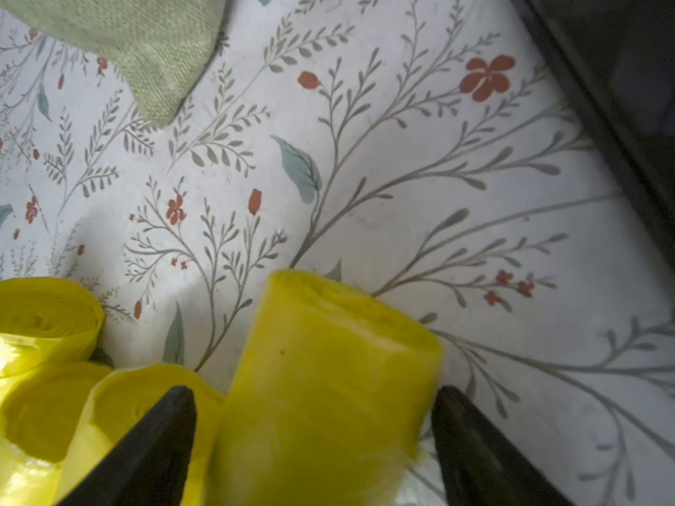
- How far do I shift left or right to line up with the yellow roll located at <319, 379>?
- 0.1 cm right.
- What's the distance to the yellow roll located at <319, 379> from the camera position?
- 7.5 cm.
- Find how much the yellow roll located at <319, 379> is above or below the end effector axis, per the wrist camera.
- 2.4 cm up.
